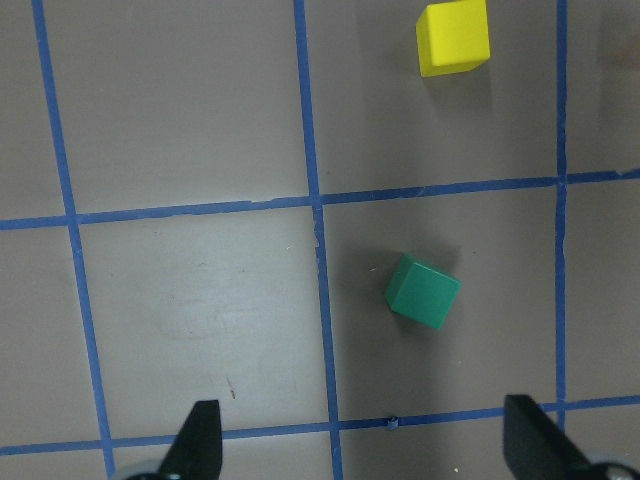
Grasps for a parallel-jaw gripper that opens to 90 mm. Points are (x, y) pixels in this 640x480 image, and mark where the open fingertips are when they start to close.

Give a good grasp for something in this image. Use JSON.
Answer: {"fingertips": [[379, 302], [453, 265]]}

